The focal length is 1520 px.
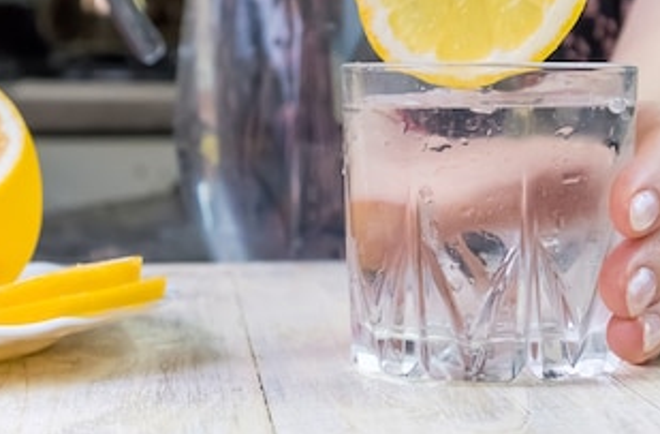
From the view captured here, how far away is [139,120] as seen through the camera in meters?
2.39

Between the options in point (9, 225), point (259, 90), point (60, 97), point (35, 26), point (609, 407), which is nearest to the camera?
point (609, 407)

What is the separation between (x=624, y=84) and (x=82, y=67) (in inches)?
78.2

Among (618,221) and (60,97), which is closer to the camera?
(618,221)

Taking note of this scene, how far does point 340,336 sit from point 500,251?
122 millimetres

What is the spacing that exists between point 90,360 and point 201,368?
52 mm

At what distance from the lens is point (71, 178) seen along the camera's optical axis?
2.36m

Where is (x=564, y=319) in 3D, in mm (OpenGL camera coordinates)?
(95, -41, -615)

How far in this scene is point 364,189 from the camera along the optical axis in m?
0.63

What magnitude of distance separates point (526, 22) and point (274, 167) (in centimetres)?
42

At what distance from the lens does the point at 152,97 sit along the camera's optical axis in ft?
7.86

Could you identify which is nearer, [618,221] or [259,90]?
[618,221]

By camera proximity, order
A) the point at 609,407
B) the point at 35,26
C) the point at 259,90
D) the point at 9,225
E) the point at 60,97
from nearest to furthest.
the point at 609,407, the point at 9,225, the point at 259,90, the point at 60,97, the point at 35,26

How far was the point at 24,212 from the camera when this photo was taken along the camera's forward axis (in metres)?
0.73

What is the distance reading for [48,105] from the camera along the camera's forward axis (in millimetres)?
2319

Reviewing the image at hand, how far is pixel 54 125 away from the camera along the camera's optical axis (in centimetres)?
233

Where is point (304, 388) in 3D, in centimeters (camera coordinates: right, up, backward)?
(-1, -6, -58)

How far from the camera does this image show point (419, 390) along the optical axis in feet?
1.89

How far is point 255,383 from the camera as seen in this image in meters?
0.59

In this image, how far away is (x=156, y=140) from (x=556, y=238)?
1848 mm

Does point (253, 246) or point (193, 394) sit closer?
point (193, 394)

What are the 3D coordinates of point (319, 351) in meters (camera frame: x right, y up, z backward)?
(0.00, -0.06, -0.66)

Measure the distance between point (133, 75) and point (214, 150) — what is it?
58.7 inches
